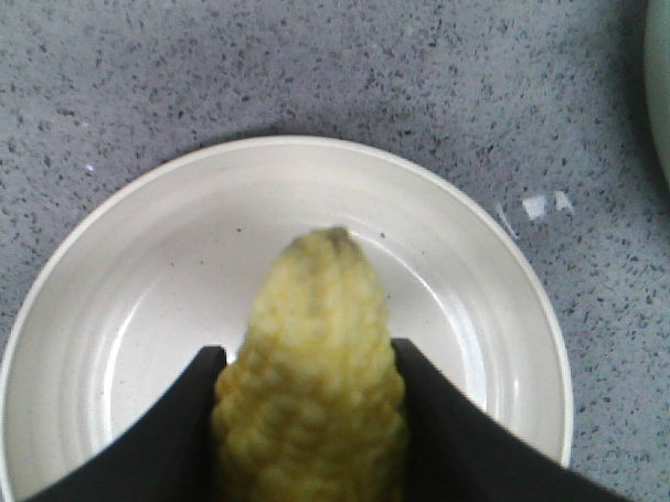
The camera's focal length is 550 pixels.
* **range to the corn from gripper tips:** 0.031 m
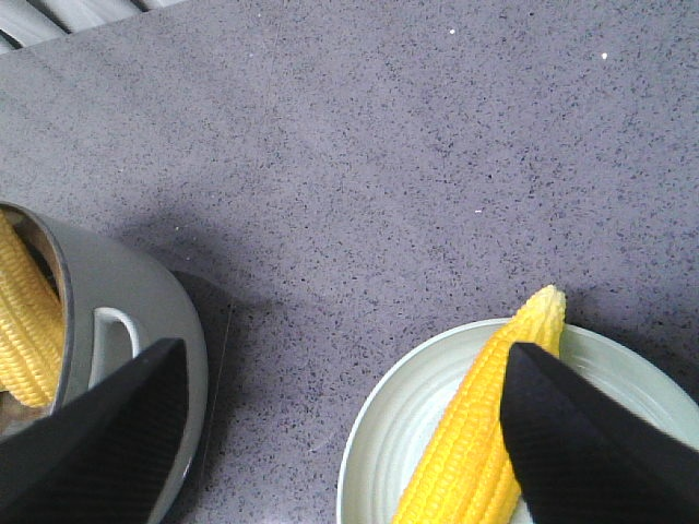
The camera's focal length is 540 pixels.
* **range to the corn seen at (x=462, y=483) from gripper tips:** 0.172 m
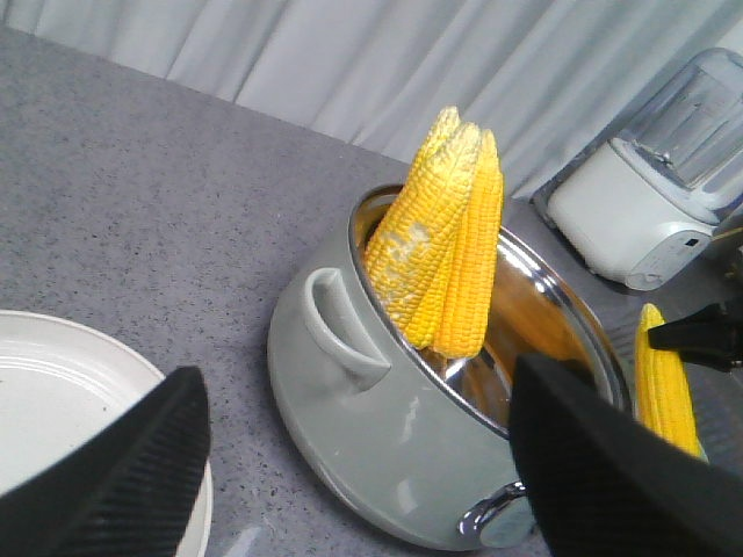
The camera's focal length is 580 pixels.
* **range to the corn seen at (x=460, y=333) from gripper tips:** 0.326 m
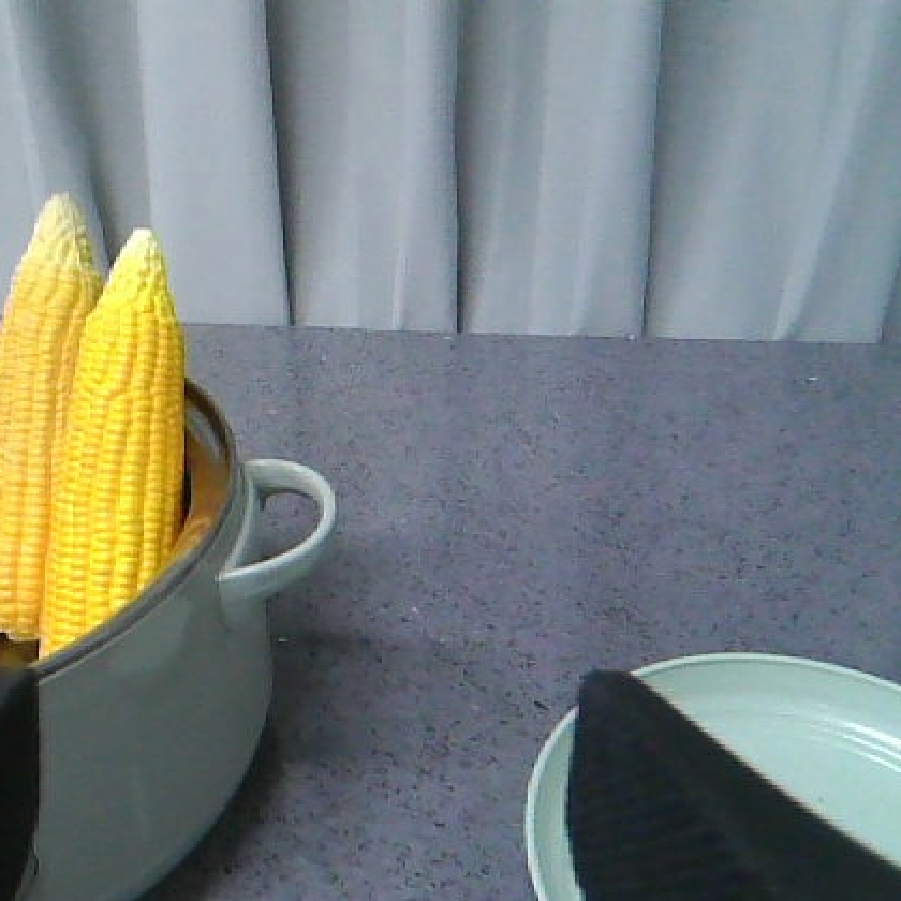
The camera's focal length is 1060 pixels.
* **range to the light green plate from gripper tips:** 0.377 m
